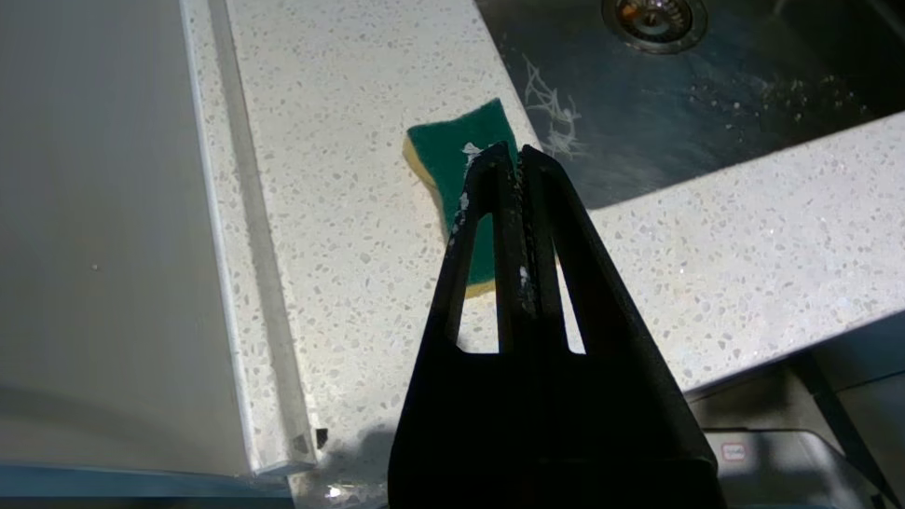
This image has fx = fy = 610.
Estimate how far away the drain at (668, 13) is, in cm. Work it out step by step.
True size: about 11.1 cm
Edge pixels: (602, 13), (706, 13)
Size in the image = 706 - 602 = 104 px
Distance = focal length * true size / size in the image = 610 * 11.1 / 104 = 65.1 cm
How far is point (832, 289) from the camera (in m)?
0.292
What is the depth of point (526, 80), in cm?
62.3
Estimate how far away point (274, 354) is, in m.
0.249
